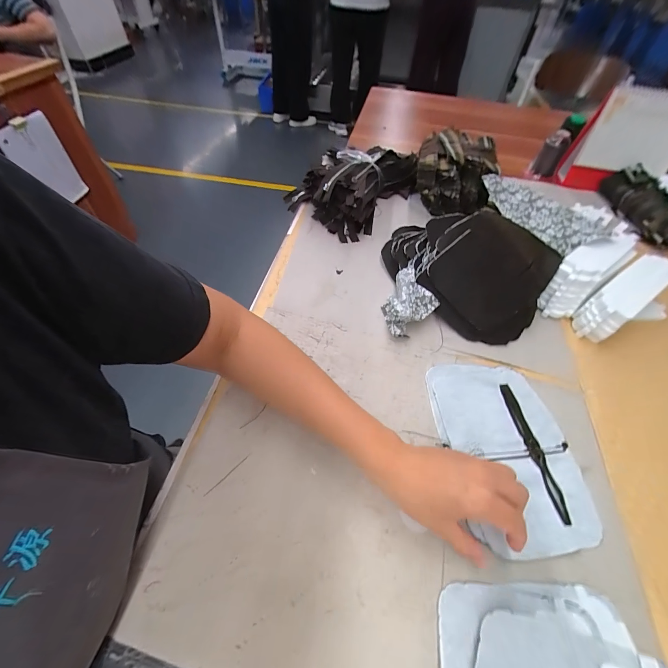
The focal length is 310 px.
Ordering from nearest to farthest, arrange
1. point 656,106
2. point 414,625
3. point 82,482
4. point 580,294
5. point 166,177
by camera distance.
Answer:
1. point 82,482
2. point 414,625
3. point 580,294
4. point 656,106
5. point 166,177

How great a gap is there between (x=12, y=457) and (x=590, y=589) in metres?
0.442

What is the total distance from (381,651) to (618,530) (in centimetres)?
26.1

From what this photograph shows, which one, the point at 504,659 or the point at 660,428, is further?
the point at 660,428

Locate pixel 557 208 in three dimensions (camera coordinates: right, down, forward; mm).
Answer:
(369, -206, 508)

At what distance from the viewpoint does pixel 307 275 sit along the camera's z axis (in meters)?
0.495

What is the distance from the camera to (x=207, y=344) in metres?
0.300

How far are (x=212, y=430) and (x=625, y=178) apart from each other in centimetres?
89.9

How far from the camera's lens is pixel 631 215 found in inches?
24.09

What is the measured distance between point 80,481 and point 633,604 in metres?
0.449

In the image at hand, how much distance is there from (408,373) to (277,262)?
275 mm

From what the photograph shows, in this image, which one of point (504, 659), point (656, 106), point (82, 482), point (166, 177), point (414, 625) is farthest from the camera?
point (166, 177)

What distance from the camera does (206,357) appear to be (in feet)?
1.010

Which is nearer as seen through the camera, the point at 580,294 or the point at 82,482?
the point at 82,482

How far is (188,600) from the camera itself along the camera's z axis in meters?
0.258

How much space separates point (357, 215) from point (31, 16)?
185.5 centimetres

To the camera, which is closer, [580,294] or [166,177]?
[580,294]

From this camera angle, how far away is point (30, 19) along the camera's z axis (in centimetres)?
127.9

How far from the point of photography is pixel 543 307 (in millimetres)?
474

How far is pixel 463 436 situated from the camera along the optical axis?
14.05 inches

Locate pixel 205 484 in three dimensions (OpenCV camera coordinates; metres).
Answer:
(-0.129, 0.150, 0.308)

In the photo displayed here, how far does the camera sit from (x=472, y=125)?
0.941 m

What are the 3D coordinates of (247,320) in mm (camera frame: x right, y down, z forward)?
(-88, -13, 315)
